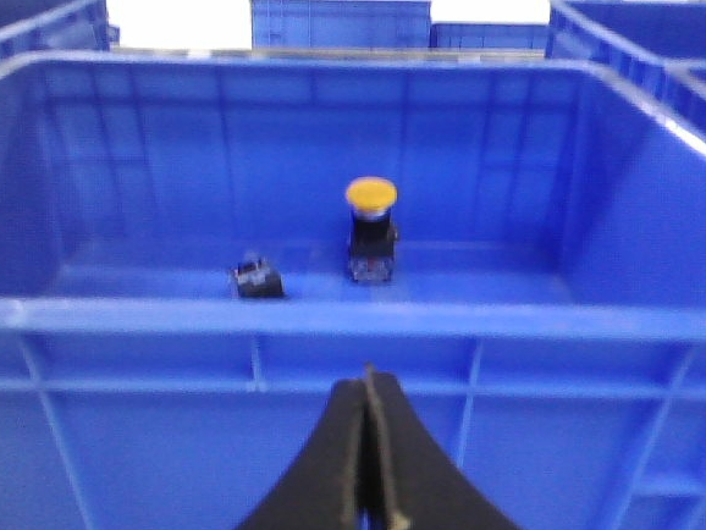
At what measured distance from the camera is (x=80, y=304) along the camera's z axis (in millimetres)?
178

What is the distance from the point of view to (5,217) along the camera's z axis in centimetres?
38.3

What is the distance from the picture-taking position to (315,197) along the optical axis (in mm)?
457

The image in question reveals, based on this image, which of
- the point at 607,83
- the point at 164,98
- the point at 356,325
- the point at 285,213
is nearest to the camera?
the point at 356,325

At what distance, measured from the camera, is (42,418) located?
0.194 metres

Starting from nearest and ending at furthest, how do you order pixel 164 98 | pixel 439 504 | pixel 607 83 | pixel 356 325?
pixel 439 504 < pixel 356 325 < pixel 607 83 < pixel 164 98

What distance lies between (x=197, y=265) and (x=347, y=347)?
11.79 inches

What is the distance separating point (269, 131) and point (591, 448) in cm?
31.1

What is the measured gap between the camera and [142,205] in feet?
1.521

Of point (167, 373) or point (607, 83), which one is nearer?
point (167, 373)

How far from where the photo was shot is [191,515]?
0.728 ft

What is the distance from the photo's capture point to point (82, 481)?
21.0 cm

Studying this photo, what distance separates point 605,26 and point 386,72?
14.47 inches

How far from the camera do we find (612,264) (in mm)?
366

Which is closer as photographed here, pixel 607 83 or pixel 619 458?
pixel 619 458

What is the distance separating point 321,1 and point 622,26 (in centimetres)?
57.6

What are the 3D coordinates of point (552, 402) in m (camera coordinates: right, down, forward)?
(0.063, 0.044, 0.190)

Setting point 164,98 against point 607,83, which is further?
point 164,98

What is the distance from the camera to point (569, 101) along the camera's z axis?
1.373ft

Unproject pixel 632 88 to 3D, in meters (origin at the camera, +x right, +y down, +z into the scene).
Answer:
(0.170, -0.107, 0.363)

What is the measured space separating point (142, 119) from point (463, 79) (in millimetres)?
228

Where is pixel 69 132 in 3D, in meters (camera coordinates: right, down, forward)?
(-0.203, -0.095, 0.434)

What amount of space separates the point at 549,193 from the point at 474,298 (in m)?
0.105
